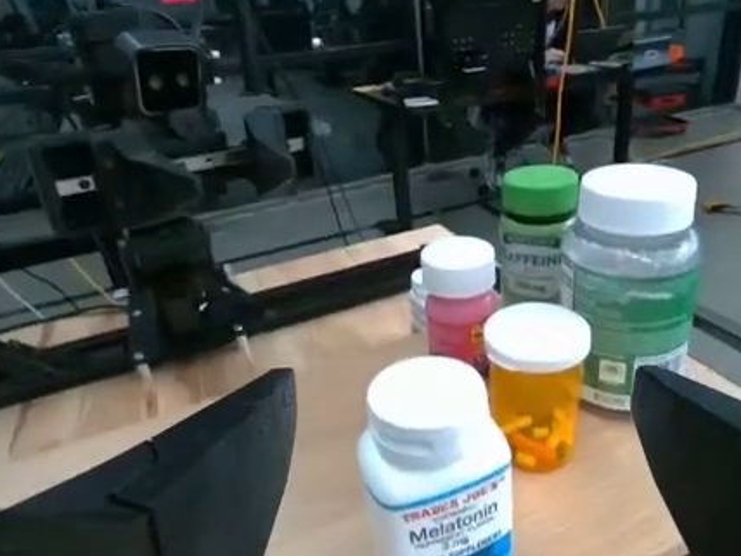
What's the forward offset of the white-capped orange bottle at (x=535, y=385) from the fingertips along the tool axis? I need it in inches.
About 4.3 inches

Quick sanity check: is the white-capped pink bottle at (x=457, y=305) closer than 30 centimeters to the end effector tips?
Yes

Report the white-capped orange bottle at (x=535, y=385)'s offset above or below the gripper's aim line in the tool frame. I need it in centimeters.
6.2 centimeters down

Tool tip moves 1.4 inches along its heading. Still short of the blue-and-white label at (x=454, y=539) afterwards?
Yes

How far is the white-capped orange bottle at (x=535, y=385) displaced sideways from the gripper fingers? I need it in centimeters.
3.6 centimeters right

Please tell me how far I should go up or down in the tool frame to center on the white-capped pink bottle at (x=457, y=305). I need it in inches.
2.0 inches down

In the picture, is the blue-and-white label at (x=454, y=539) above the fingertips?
No

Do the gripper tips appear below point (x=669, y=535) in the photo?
No

